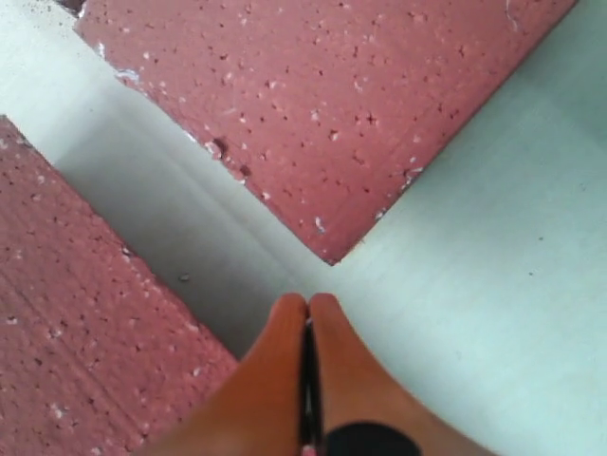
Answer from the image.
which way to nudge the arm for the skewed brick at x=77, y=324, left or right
My answer: left.
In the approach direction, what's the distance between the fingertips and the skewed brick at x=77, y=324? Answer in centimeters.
Roughly 1.2 centimeters.
